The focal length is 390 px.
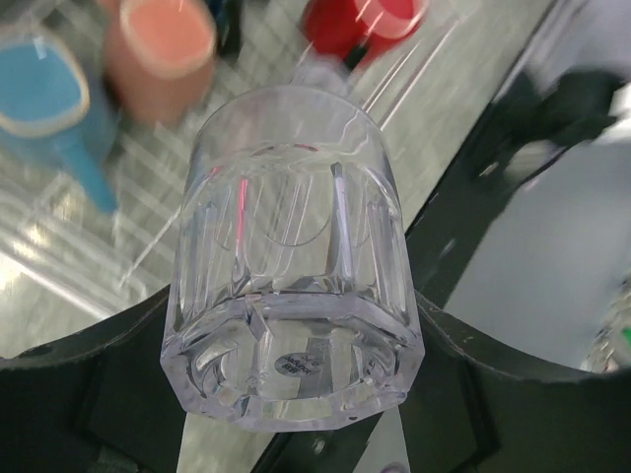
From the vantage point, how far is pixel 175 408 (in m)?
0.11

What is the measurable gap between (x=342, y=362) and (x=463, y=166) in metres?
0.52

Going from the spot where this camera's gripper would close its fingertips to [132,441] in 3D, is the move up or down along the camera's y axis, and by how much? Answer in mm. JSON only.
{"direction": "down", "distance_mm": 25}

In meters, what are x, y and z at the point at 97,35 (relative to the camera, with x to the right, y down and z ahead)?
(-0.193, -0.181, 0.340)

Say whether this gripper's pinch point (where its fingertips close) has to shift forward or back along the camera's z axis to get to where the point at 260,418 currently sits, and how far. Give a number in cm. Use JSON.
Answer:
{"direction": "back", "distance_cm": 4.8}

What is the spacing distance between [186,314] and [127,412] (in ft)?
0.07

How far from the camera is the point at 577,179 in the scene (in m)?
0.68

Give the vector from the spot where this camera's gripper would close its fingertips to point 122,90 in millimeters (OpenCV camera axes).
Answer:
(-128, -122, 118)

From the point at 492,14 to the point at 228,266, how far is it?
65.1cm

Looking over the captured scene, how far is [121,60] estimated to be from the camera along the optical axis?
0.24 meters

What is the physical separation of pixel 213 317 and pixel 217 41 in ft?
0.98

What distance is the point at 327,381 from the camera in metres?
0.09

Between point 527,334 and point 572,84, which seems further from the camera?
point 527,334

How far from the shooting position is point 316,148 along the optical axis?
103 mm

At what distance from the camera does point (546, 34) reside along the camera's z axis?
2.017 feet

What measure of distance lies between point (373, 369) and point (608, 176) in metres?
0.85

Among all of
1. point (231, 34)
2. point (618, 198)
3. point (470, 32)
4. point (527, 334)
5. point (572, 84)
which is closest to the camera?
point (231, 34)

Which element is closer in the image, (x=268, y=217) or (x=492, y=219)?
(x=268, y=217)

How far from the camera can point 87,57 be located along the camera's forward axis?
1.107ft

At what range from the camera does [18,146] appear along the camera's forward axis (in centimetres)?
21.5

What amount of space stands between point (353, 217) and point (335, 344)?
3.1cm

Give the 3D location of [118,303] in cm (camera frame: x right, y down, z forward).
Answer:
(-18.6, 6.1, 36.5)

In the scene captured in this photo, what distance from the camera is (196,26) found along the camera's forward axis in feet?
0.79

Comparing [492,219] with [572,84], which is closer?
[572,84]

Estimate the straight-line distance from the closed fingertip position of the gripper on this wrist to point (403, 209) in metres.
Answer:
0.39

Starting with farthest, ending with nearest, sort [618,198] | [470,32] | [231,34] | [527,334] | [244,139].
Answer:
[618,198], [527,334], [470,32], [231,34], [244,139]

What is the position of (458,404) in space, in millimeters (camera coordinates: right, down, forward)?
(25, 29, 67)
